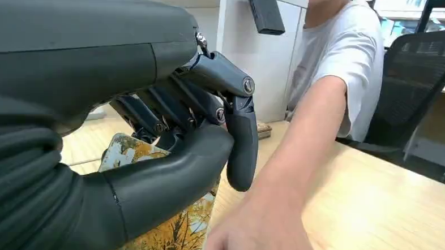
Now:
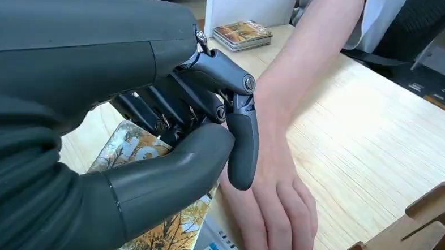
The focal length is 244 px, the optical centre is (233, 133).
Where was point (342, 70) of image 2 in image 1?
[342, 156]
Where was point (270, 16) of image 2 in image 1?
[268, 112]
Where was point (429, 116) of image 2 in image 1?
[441, 194]
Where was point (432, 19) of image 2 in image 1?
[409, 112]
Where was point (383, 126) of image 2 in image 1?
[398, 206]
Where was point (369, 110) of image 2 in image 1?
[379, 191]
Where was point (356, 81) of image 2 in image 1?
[358, 165]
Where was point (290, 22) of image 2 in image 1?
[285, 119]
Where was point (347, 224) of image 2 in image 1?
out of view
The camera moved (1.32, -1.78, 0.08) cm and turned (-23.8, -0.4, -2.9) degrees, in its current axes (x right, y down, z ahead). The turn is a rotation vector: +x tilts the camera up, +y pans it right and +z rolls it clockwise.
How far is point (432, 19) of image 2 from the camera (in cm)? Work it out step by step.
Same point in image 1: (409, 112)
Lens distortion: small
Corrected for the turn = (409, 112) rotated by (23.8, 0.4, 2.9) degrees = (438, 10)
Shift in y = 10 - 19 = -9 px, too small to triangulate
Estimated depth: about 58.5 cm
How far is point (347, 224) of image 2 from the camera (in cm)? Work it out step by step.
Same point in image 1: out of view, so can't triangulate
Estimated depth: about 20.0 cm
